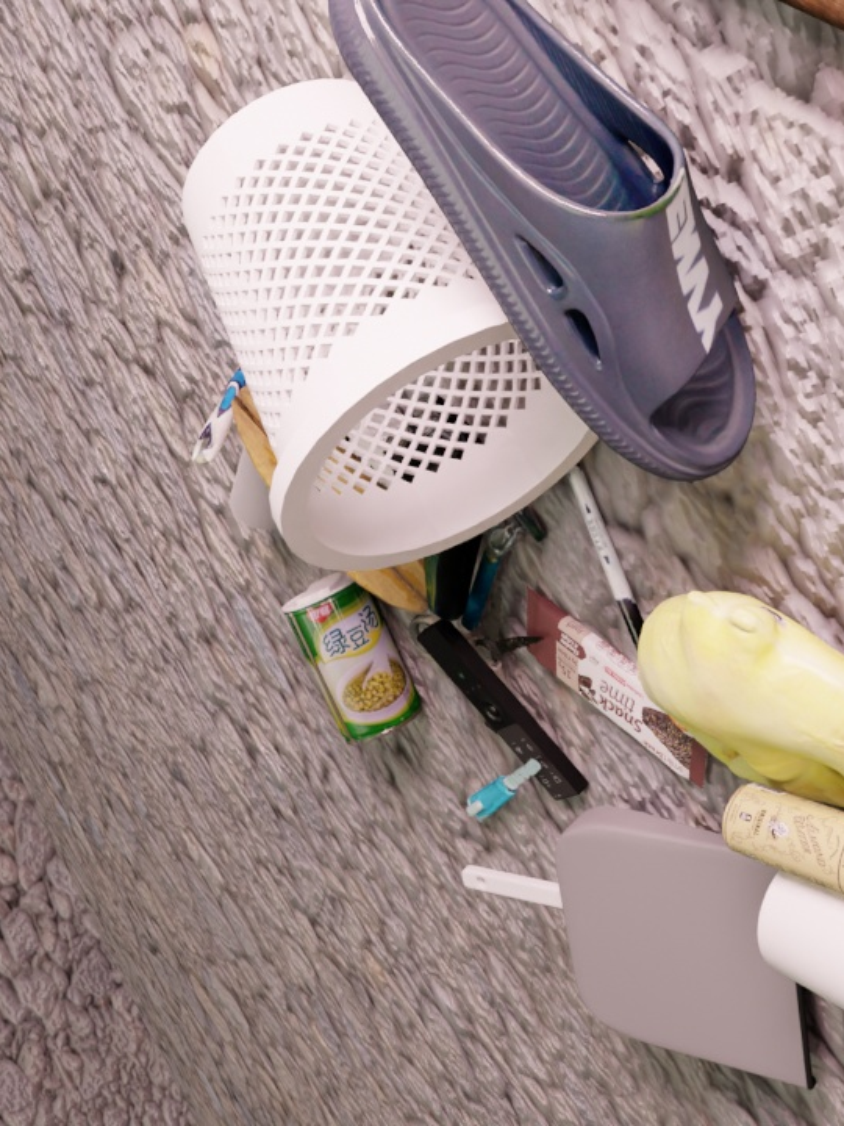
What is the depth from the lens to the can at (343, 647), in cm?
109.4
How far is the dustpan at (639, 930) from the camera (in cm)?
91.9
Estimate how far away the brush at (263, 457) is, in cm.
96.6
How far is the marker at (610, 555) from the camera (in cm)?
81.8
